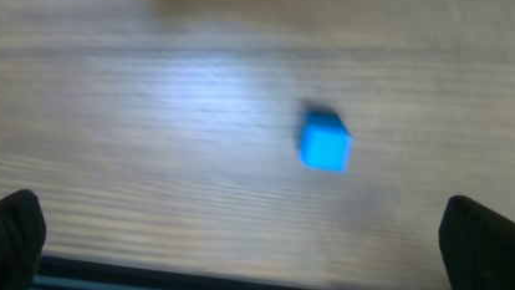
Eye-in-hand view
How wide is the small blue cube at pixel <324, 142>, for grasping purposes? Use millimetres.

Roughly 32 mm

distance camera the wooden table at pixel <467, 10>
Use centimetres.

Roughly 26 cm

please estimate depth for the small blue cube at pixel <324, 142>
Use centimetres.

Roughly 26 cm

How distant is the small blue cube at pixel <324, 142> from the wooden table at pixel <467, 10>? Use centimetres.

Roughly 12 cm

